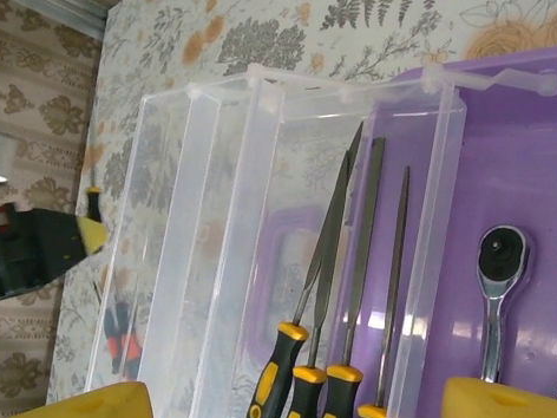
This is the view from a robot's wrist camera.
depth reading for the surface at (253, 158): 9 inches
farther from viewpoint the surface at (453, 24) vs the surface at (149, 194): The surface at (149, 194)
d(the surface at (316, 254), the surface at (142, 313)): 13 inches
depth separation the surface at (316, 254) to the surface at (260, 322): 5 inches
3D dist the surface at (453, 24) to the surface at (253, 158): 7 inches
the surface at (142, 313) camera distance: 20 inches
